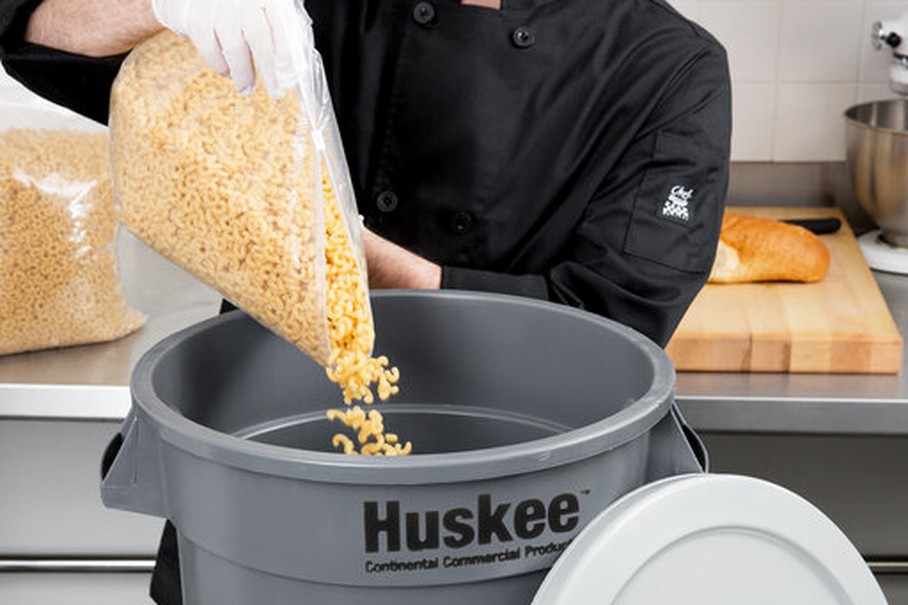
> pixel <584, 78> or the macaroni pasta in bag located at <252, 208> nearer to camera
Looks like the macaroni pasta in bag located at <252, 208>.
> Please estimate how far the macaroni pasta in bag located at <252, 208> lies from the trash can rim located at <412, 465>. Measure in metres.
0.31 m or so.
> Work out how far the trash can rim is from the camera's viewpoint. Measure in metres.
Estimated at 1.54 m.
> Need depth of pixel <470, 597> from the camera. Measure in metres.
1.61 m from the camera.
